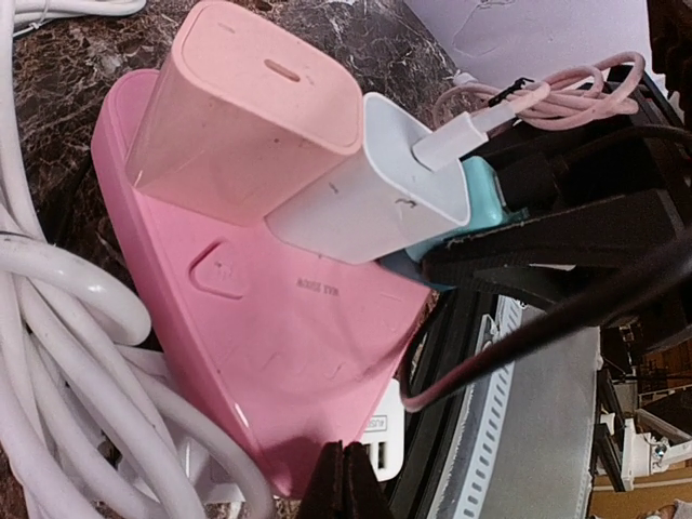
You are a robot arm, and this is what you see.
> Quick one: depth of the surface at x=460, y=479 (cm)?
Roughly 22 centimetres
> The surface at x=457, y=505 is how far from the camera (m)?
Roughly 0.21 metres
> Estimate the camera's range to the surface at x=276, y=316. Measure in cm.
Roughly 10 centimetres
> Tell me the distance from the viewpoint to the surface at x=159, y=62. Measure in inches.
Roughly 6 inches
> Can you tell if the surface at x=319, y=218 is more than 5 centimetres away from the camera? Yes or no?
Yes
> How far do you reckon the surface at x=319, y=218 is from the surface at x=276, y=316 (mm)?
Roughly 28 millimetres
